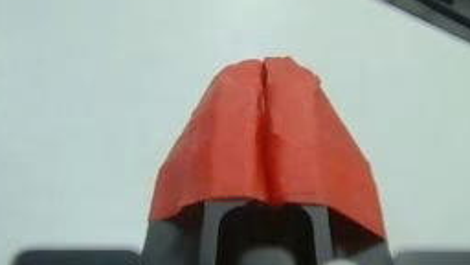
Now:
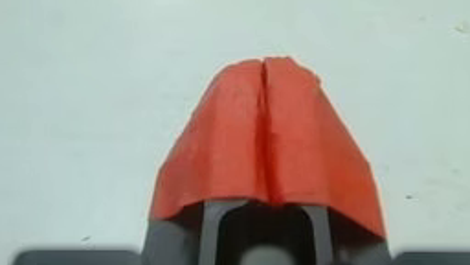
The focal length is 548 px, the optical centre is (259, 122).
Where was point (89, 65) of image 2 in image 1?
[177, 112]
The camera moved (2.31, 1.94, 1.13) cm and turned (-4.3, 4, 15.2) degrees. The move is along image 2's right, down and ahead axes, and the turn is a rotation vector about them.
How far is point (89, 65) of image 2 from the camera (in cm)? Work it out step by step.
In image 1: (177, 112)
Lens distortion: small
With the camera's turn undone = (177, 112) rotated by (4.3, -4, -15.2) degrees = (132, 98)
Disparity in x = 132 - 89 = 43 px
Pixels from centre = 132 - 259 = -127 px
Depth = (focal length * move right - pixels from centre * move ahead) / disparity = (548 * 2.31 - (-127) * 1.13) / 43 = (1265.88 - (-143.51)) / 43 = 1409.39 / 43 = 32.8 cm
